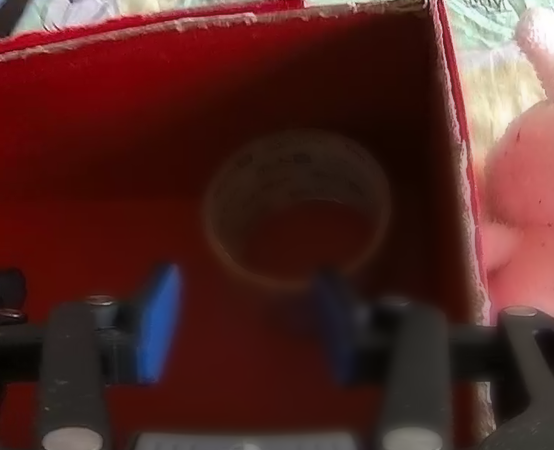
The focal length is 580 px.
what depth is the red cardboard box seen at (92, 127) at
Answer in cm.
24.7
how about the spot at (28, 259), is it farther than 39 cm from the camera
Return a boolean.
false
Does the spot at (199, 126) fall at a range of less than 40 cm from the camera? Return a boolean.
true
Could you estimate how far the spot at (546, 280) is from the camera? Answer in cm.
20.9
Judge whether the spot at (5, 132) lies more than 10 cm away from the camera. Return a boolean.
true
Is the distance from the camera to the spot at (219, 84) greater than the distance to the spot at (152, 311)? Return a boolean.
true
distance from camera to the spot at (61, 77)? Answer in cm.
21.9
